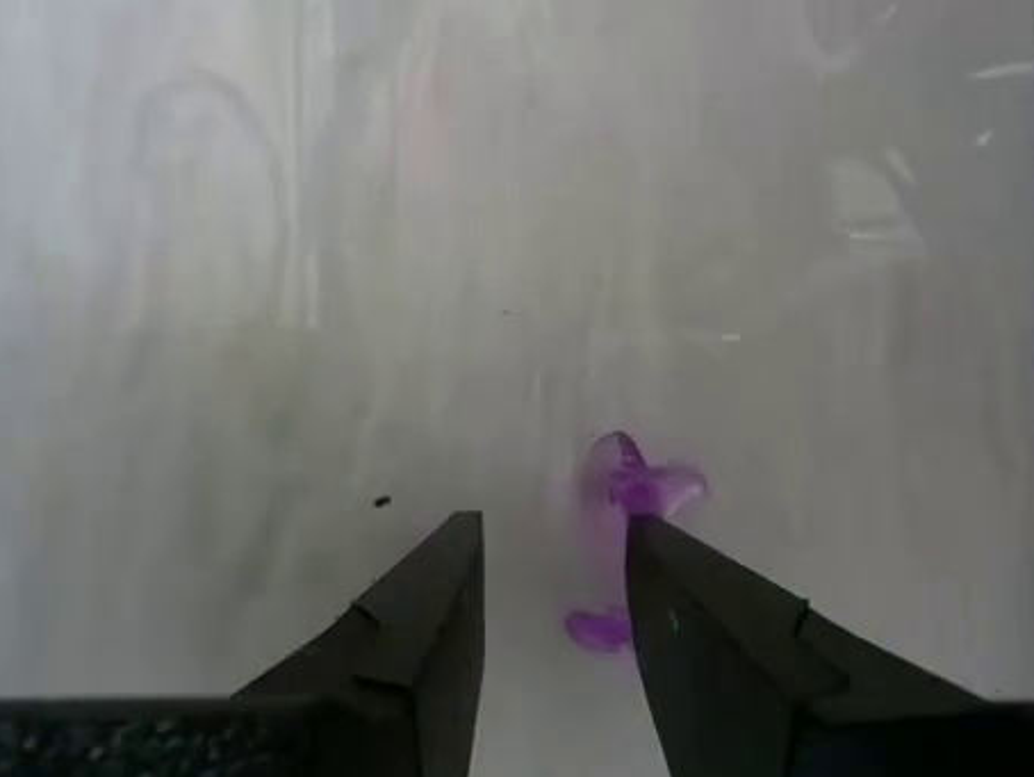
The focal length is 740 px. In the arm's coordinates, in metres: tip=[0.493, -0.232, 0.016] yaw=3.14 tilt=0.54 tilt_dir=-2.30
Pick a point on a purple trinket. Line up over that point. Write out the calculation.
Purple trinket: pixel (622, 493)
Where the gripper would land: (532, 539)
Offset right in the picture ≈ 0.016 m
Offset up in the picture ≈ 0.007 m
Picture right, in the arm's axes = (cos(yaw), sin(yaw)) = (cos(3.14), sin(3.14)) = (-1.000, 0.002)
Picture up, in the arm's axes = (-sin(yaw), cos(yaw)) = (-0.002, -1.000)
Move = offset right × picture right + offset up × picture up = 0.016 × (-1.000, 0.002) + 0.007 × (-0.002, -1.000) = (-0.016, -0.007) m
Goal = tip + move = (0.493, -0.232) + (-0.016, -0.007) = (0.477, -0.239) m
Distance to move = √((-0.016)² + (-0.007)²) = 0.017 m
Already lined up (within 0.02 m)? 0.017 < 0.02, so yes
